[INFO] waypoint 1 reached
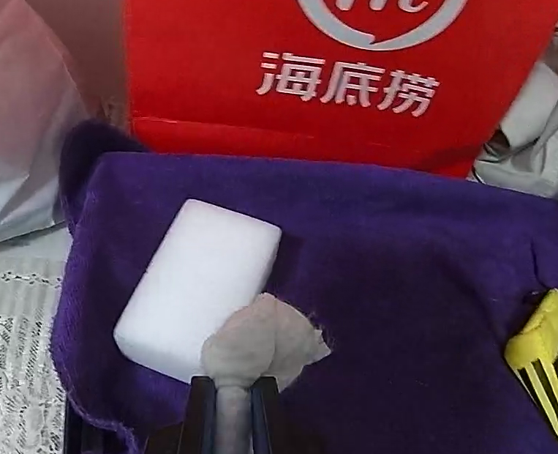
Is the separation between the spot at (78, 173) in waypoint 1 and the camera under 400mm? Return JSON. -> {"answer": true}
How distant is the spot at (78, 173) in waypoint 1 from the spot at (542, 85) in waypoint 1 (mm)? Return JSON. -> {"answer_mm": 308}
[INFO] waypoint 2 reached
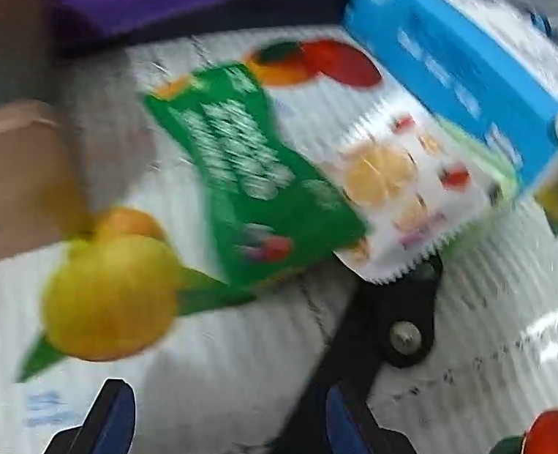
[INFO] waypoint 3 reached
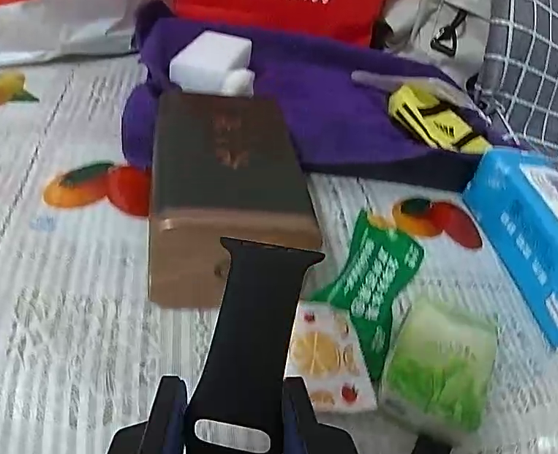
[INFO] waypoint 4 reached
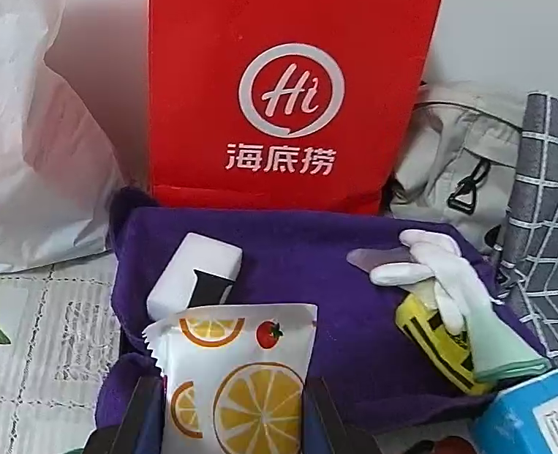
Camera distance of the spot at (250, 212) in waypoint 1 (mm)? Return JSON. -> {"answer_mm": 247}
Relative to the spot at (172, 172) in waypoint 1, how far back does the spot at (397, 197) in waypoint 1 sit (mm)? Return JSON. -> {"answer_mm": 39}
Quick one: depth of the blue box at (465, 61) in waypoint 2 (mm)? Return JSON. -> {"answer_mm": 201}
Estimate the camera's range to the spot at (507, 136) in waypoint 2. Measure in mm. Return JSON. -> {"answer_mm": 196}
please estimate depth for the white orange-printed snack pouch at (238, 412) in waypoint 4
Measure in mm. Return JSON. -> {"answer_mm": 108}
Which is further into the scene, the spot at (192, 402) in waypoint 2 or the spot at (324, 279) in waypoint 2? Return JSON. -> {"answer": "spot at (324, 279) in waypoint 2"}
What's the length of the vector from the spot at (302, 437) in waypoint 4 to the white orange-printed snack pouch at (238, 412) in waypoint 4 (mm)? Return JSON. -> {"answer_mm": 18}
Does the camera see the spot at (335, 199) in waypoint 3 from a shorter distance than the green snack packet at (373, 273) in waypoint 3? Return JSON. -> {"answer": false}
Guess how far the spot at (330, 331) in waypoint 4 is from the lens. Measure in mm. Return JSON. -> {"answer_mm": 362}
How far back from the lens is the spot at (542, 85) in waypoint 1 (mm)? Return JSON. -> {"answer_mm": 270}
